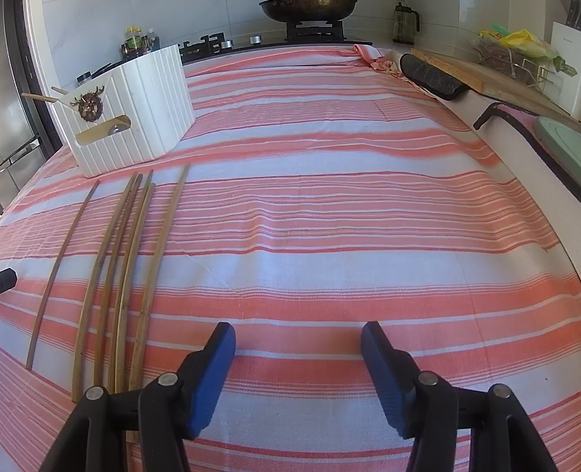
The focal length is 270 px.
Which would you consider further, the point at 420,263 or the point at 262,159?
the point at 262,159

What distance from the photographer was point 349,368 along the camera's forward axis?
10.7cm

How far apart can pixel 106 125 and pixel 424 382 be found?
0.352 metres

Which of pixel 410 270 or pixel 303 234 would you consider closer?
pixel 410 270

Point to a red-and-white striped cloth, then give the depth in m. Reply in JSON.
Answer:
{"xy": [345, 217], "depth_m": 0.173}

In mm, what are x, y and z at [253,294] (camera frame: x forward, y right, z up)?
(139, -20, -31)

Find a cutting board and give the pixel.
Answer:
(496, 78)

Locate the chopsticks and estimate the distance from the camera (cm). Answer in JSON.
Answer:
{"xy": [129, 269], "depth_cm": 15.7}

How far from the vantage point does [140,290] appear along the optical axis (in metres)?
0.147

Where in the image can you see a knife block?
[578, 65]

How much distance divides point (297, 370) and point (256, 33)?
1284 mm

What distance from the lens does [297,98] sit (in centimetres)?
35.2

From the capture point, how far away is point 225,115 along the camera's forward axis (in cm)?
33.6

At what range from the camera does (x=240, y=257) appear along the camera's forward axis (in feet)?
0.517

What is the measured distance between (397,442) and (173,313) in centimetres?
13.1

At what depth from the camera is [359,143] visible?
24.0 cm

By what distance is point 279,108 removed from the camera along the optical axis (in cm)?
32.8

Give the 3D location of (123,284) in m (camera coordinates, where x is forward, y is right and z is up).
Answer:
(0.149, -0.111, -0.030)

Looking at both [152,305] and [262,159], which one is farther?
[262,159]

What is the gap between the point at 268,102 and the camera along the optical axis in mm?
350

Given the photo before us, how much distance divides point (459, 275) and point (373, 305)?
58 millimetres
